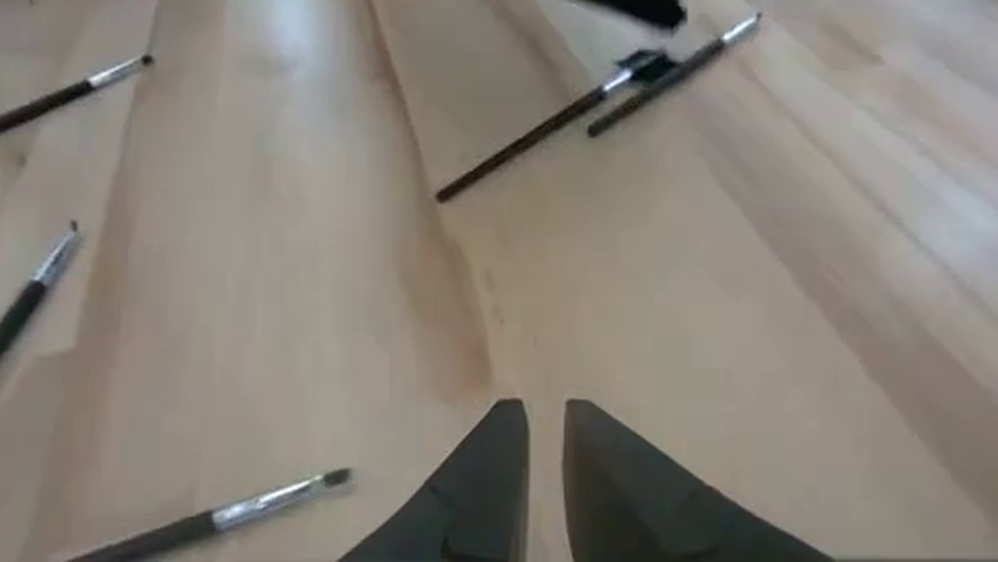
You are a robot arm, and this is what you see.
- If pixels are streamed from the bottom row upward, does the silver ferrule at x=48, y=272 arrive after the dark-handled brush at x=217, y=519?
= yes
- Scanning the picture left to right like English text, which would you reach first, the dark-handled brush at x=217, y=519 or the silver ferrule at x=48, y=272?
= the silver ferrule
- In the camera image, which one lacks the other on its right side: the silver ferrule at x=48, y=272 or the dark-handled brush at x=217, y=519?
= the dark-handled brush
